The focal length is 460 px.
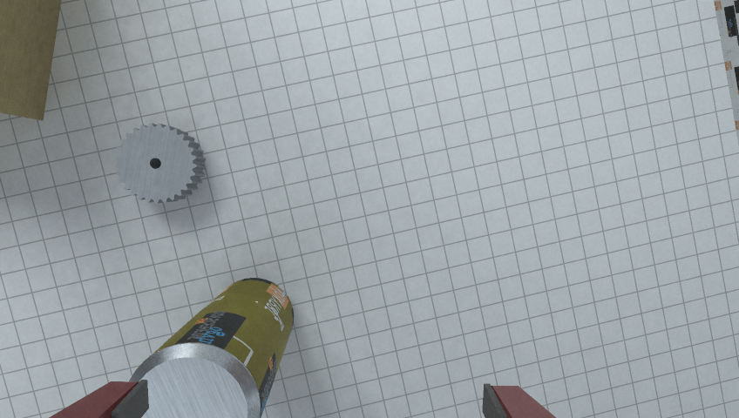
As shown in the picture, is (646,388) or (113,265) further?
(646,388)

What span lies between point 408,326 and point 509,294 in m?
0.074

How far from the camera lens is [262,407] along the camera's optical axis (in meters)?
0.187

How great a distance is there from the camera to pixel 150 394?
0.173 m

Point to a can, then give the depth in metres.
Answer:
[221, 355], 0.177 metres

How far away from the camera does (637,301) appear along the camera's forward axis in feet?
1.063

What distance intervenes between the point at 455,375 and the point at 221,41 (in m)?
0.276

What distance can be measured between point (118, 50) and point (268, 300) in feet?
0.622

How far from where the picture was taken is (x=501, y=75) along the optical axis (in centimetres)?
31.0

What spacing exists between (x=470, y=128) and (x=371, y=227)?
0.312 feet

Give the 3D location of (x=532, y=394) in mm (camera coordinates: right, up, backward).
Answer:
(116, -131, -323)

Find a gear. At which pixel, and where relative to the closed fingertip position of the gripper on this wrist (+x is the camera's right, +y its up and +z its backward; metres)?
[147, 159], offset (-0.123, 0.075, -0.168)

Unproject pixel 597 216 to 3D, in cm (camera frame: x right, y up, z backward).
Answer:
(15.9, -0.5, -31.9)

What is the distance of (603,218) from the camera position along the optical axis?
319mm

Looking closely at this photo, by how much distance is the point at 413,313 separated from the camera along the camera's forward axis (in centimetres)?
31.5

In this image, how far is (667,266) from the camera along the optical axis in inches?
12.75

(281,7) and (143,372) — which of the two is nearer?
(143,372)

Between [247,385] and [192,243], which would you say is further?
[192,243]

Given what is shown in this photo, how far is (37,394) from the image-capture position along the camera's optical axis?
11.91 inches
